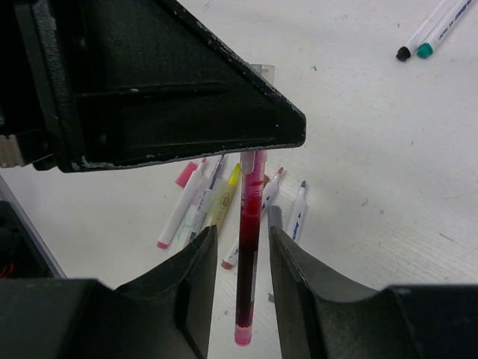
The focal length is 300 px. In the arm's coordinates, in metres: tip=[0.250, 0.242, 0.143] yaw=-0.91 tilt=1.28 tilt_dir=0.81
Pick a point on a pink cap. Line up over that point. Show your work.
Pink cap: at (243, 336)
Spot straight below the gripper: (306, 252)
Gap right in the image: about -0.009 m
Gap up in the image: about -0.056 m
Image right, in the arm's axes = (cos(yaw), sin(yaw)) = (cos(-0.91), sin(-0.91)) = (0.614, -0.790)
Image up, in the arm's axes = (-sin(yaw), cos(yaw)) = (0.790, 0.614)
Move = gap right * image right + gap up * image up = -0.009 * (0.614, -0.790) + (-0.056) * (0.790, 0.614) = (-0.050, -0.027) m
New position = tip + move = (0.250, 0.242) + (-0.050, -0.027) = (0.200, 0.215) m
Length of the move = sqrt((-0.050)^2 + (-0.027)^2) = 0.057 m
Lined up before moving (within 0.02 m)? 0.057 >= 0.02, so no
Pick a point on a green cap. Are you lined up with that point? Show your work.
Green cap: at (426, 50)
Spot straight below the gripper: (306, 252)
Gap right in the image: about 0.126 m
Gap up in the image: about 0.172 m
Image right, in the arm's axes = (cos(yaw), sin(yaw)) = (cos(-0.91), sin(-0.91)) = (0.614, -0.790)
Image up, in the arm's axes = (-sin(yaw), cos(yaw)) = (0.790, 0.614)
Move = gap right * image right + gap up * image up = 0.126 * (0.614, -0.790) + 0.172 * (0.790, 0.614) = (0.213, 0.006) m
New position = tip + move = (0.250, 0.242) + (0.213, 0.006) = (0.463, 0.248) m
Length of the move = sqrt(0.213^2 + 0.006^2) = 0.213 m
Lined up (within 0.02 m)? 0.213 >= 0.02, so no
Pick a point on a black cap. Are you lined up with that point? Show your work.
Black cap: at (404, 54)
Spot straight below the gripper: (306, 252)
Gap right in the image: about 0.109 m
Gap up in the image: about 0.174 m
Image right, in the arm's axes = (cos(yaw), sin(yaw)) = (cos(-0.91), sin(-0.91)) = (0.614, -0.790)
Image up, in the arm's axes = (-sin(yaw), cos(yaw)) = (0.790, 0.614)
Move = gap right * image right + gap up * image up = 0.109 * (0.614, -0.790) + 0.174 * (0.790, 0.614) = (0.204, 0.021) m
New position = tip + move = (0.250, 0.242) + (0.204, 0.021) = (0.454, 0.263) m
Length of the move = sqrt(0.204^2 + 0.021^2) = 0.205 m
Lined up (within 0.02 m)? 0.205 >= 0.02, so no
